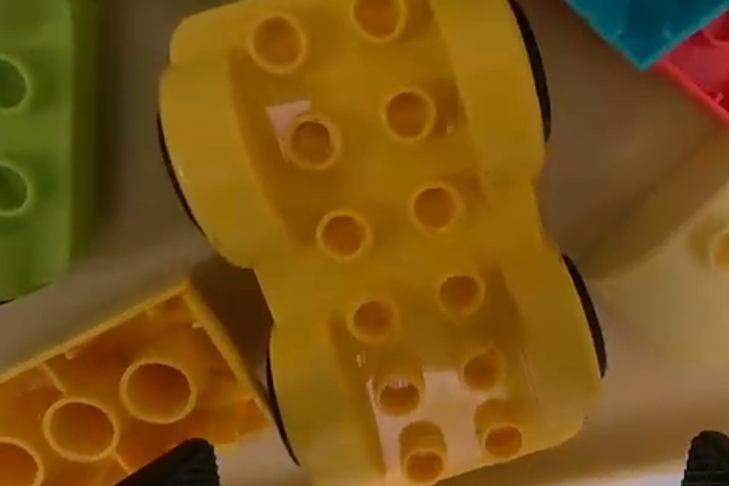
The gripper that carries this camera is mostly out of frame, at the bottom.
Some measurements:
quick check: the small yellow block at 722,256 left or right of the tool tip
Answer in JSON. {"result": "right"}
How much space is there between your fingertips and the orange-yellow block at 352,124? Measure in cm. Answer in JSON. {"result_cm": 5.7}
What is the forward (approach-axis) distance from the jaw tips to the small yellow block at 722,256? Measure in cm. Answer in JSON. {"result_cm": 3.5}
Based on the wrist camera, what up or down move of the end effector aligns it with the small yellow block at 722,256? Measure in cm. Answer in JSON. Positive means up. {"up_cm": 2.0}
